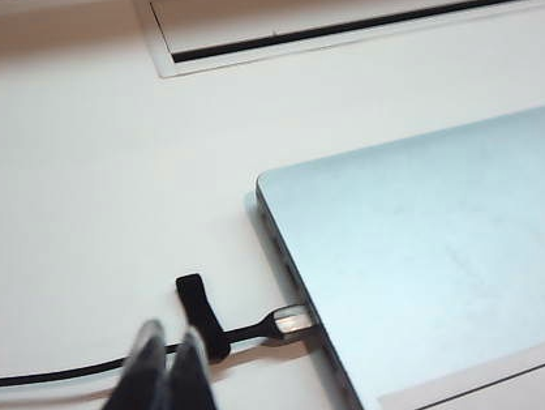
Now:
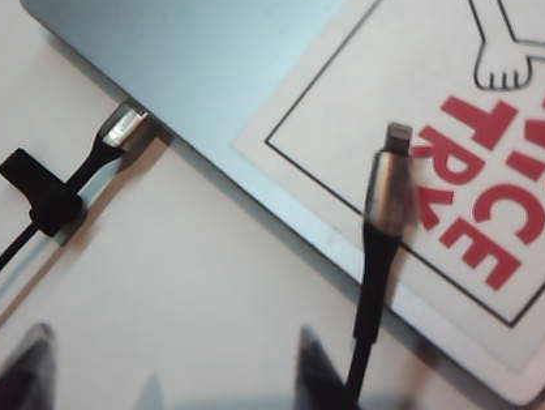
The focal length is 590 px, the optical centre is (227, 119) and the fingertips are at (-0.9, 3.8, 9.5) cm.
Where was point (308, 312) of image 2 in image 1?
out of view
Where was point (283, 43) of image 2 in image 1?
[441, 355]
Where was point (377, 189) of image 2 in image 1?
out of view
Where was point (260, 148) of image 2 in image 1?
out of view
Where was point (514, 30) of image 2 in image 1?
out of view
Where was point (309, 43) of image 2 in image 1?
[459, 370]
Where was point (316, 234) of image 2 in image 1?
out of view
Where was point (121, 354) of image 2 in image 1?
out of view
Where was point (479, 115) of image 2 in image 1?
out of view
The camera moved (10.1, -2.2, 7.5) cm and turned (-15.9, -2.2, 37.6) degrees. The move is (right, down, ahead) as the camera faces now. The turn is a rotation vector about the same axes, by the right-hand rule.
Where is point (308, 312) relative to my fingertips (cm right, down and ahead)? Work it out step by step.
Match in image 1: out of view, so can't triangulate
Estimated depth ≈ 16.4 cm
Right of the camera = (x - centre x) * depth / focal length = (308 - 227) * 16.4 / 590 = 2.3 cm
Down from the camera = (y - centre y) * depth / focal length = (312 - 119) * 16.4 / 590 = 5.4 cm
Offset = (right, down, depth) - fingertips = (2.3, 5.4, 16.4) - (-0.9, 3.8, 9.5) = (3.2, 1.6, 6.9) cm
Would closing now pinch that exact spot? no
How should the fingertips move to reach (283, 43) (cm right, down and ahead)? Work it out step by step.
Match in image 1: (441, 355)
Lens distortion: small
With the camera's turn undone = (441, 355) rotated by (15.9, 2.2, -37.6) degrees = (505, 14)
Disparity in x = 505 - 283 = 222 px
Pixels from centre = 505 - 227 = 278 px
Depth = (focal length * move right - pixels from centre * move ahead) / disparity = (590 * 10.1 - 278 * 7.5) / 222 = (5959 - 2085) / 222 = 3874 / 222 = 17.5 cm
Right of the camera = (x - centre x) * depth / focal length = (283 - 227) * 17.5 / 590 = 1.7 cm
Down from the camera = (y - centre y) * depth / focal length = (43 - 119) * 17.5 / 590 = -2.3 cm
Offset = (right, down, depth) - fingertips = (1.7, -2.3, 17.5) - (-0.9, 3.8, 9.5) = (2.6, -6.1, 8.0) cm
Would closing now pinch that exact spot? no
